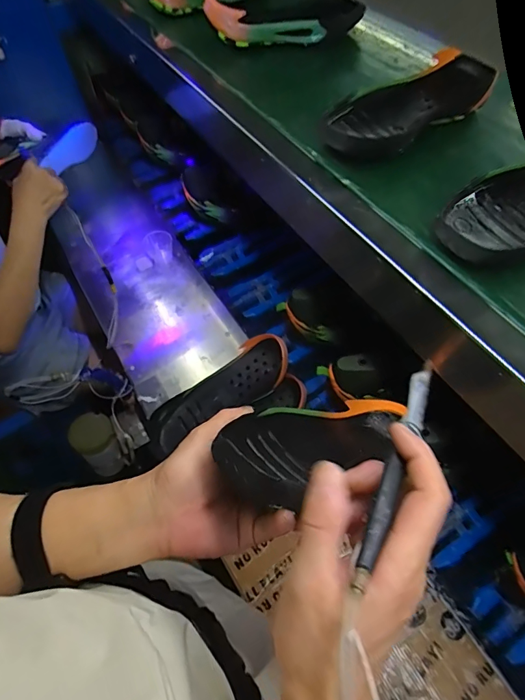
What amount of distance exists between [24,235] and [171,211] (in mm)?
410

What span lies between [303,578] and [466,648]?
0.473 meters

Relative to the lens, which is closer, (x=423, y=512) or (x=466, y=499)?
(x=423, y=512)

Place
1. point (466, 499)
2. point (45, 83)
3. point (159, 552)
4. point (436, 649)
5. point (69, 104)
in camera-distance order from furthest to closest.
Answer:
point (69, 104) > point (45, 83) > point (466, 499) > point (436, 649) > point (159, 552)

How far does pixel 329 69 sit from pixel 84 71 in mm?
793

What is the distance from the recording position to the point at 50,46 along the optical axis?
962 mm

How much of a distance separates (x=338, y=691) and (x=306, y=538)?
69 millimetres

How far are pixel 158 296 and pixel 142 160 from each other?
456 millimetres

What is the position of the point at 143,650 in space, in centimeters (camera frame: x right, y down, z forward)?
(-7.0, 17.6, 24.5)

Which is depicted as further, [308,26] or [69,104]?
[69,104]

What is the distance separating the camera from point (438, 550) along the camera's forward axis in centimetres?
61.5

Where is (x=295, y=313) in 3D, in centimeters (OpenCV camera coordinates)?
(5.9, -6.5, 74.9)

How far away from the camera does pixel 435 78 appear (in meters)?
0.484

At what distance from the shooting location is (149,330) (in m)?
0.836

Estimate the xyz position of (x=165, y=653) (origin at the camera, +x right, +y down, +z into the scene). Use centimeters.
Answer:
(-6.3, 19.6, 27.1)

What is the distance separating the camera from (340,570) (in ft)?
0.697

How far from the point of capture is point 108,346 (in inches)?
31.89

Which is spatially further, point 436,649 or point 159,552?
point 436,649

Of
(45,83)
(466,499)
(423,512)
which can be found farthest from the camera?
(45,83)

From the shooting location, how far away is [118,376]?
2.338 ft

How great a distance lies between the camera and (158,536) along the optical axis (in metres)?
0.308

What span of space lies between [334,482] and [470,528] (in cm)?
51.7

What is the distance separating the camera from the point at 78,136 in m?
0.833
